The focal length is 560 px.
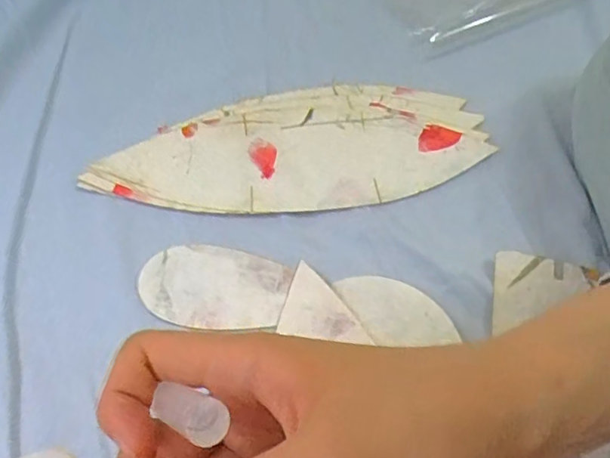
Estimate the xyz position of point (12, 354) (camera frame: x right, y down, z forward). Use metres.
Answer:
(-0.168, 0.072, 0.319)

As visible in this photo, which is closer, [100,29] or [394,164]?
[394,164]

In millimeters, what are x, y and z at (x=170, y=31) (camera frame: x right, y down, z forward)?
(-107, -157, 442)

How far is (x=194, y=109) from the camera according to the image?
0.419m

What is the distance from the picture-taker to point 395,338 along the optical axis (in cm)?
33.2

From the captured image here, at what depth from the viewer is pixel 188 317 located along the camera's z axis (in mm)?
331

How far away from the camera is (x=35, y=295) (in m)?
0.335

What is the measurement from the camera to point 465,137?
0.408m

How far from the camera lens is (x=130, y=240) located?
354 millimetres

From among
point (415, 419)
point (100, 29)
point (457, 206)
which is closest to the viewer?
point (415, 419)

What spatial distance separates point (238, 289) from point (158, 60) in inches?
8.12

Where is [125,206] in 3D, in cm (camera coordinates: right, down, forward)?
(-11.8, -1.5, 36.5)

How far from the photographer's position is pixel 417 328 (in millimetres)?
333

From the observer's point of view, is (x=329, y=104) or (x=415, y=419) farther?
(x=329, y=104)

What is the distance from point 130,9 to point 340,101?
0.182 meters

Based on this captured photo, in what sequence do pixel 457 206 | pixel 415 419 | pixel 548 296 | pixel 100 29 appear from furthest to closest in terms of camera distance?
pixel 100 29 > pixel 457 206 > pixel 548 296 > pixel 415 419

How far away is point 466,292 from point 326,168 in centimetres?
12.3

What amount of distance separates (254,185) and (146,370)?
0.666 feet

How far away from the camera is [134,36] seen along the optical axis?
437mm

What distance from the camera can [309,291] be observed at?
343mm

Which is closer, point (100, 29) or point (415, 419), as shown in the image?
point (415, 419)

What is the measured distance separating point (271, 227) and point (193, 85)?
5.78 inches

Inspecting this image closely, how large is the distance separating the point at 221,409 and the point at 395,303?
0.634ft
